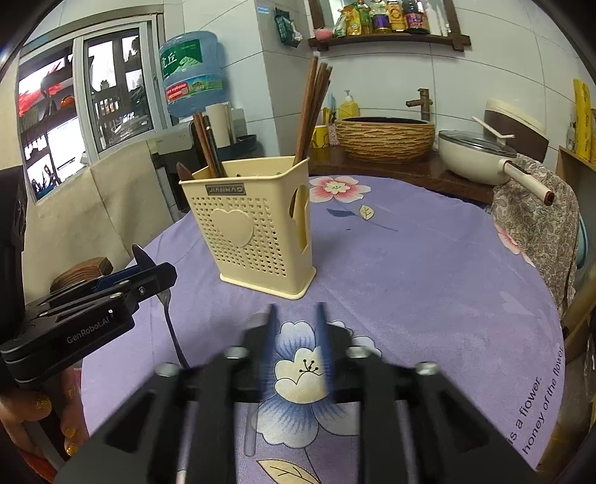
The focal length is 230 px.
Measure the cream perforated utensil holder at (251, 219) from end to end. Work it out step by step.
Real span ≈ 16.8 cm
Endpoints: (242, 159), (252, 288)
Apparent span = √((252 - 242)² + (288 - 159)²) = 129 px
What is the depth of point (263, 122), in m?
0.830
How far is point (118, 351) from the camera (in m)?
0.220
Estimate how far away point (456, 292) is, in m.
0.228
